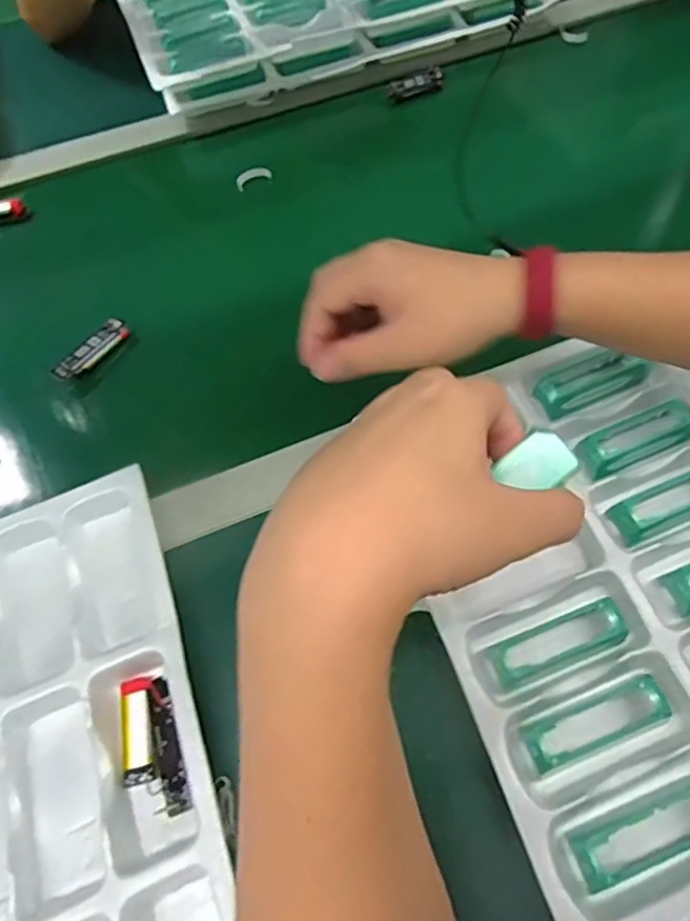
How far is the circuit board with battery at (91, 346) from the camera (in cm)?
50.0
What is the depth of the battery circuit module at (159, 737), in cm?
34.8
